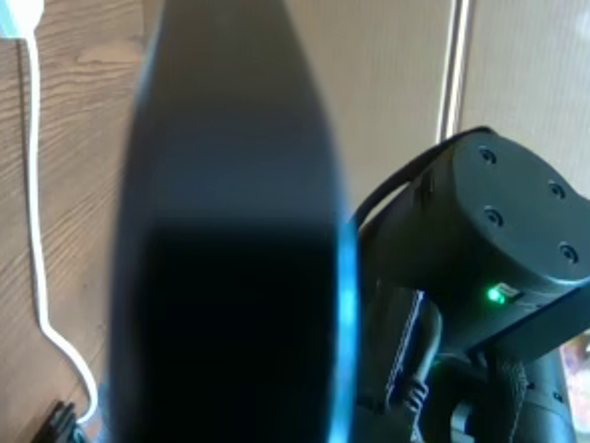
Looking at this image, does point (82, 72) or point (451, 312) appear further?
point (82, 72)

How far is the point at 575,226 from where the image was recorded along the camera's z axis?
234 mm

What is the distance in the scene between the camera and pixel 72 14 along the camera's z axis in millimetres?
695

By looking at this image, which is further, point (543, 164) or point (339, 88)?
point (339, 88)

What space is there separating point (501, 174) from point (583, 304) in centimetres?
5.1

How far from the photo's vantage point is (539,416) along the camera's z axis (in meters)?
0.283

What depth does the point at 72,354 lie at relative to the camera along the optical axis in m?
0.724

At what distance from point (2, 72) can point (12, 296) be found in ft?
0.693

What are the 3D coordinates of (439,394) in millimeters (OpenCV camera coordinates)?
(56, 69, 275)

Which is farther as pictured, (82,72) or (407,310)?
(82,72)

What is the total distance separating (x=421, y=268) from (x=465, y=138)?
4.8cm

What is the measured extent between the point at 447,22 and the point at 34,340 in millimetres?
688

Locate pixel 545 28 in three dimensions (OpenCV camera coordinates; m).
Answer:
(0.325, -0.257, 0.947)

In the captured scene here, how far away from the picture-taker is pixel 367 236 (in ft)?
0.818

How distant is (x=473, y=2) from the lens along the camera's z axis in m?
0.937

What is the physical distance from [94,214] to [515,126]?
603 mm

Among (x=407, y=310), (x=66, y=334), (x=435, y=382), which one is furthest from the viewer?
(x=66, y=334)

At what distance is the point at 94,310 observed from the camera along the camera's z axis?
0.801m

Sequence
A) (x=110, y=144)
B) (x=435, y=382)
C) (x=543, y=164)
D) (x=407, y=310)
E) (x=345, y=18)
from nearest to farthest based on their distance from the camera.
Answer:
1. (x=407, y=310)
2. (x=543, y=164)
3. (x=435, y=382)
4. (x=110, y=144)
5. (x=345, y=18)

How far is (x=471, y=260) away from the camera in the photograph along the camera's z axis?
21.1 cm

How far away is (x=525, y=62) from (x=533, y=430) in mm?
775

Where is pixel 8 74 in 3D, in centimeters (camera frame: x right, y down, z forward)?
(-26.2, -13.6, 56.0)

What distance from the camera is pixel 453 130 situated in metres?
0.997
